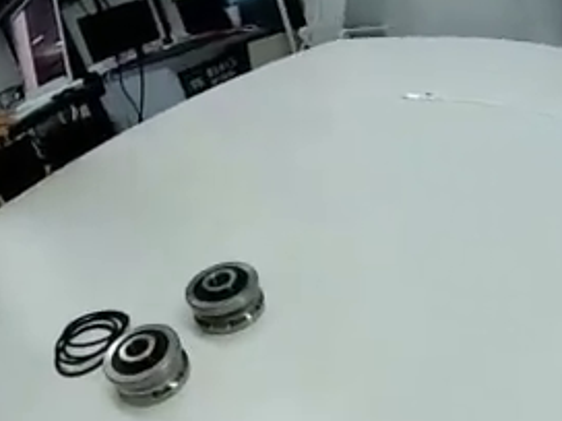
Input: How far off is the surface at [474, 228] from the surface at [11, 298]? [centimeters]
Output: 36.4
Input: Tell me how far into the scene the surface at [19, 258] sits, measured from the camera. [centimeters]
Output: 38.5
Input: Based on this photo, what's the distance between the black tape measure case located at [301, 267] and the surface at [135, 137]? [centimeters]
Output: can't see any black tape measure case
